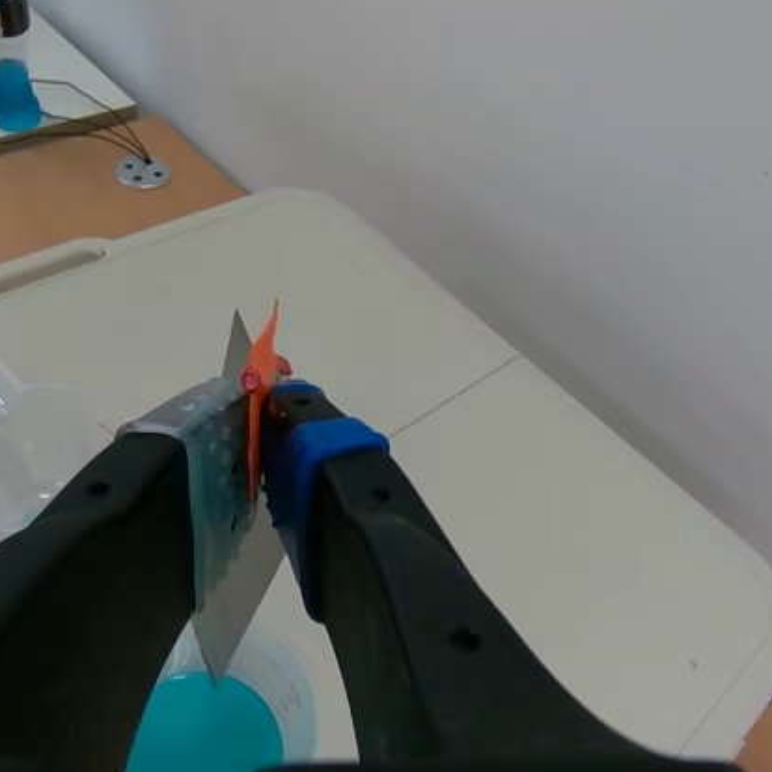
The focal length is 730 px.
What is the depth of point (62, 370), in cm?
49.8
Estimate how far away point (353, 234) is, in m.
0.649
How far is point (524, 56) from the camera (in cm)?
62.4
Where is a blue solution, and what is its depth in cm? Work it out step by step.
Pixel: (12, 96)
Endpoints: (14, 60), (14, 129)
Apparent size = 129 - 60 = 69 px
Real size ≈ 8.8 cm
Depth = focal length · real size / apparent size = 730 · 8.8 / 69 = 93.1 cm
